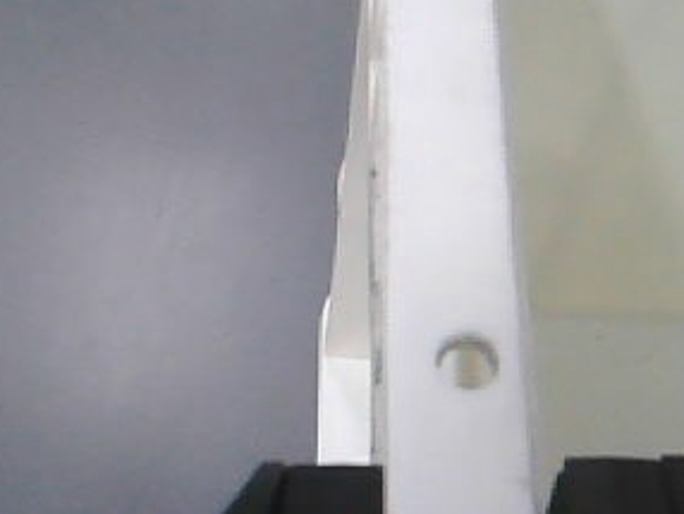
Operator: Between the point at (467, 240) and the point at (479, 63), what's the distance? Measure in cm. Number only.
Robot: 2.6
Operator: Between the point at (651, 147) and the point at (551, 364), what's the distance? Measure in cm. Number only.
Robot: 9.0
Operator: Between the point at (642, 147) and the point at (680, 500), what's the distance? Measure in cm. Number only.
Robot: 21.1
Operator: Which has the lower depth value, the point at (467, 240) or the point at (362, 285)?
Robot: point at (467, 240)
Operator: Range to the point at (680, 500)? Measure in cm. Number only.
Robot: 9.8
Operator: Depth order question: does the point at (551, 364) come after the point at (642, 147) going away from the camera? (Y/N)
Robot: Y
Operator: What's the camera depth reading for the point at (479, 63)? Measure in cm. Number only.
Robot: 13.7
